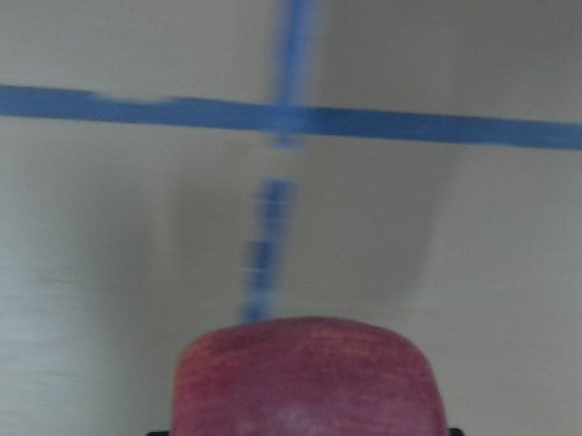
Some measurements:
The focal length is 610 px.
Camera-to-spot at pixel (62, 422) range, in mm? Its depth is about 238 millimeters.
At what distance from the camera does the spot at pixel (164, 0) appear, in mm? 195 millimeters, roughly.
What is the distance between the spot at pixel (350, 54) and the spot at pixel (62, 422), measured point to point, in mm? Approximately 179 millimeters.
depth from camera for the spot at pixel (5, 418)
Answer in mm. Estimated at 233 millimeters.
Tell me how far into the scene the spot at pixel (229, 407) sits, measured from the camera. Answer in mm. Its depth is about 136 millimeters.
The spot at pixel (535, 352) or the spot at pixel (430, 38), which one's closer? The nearer one is the spot at pixel (430, 38).
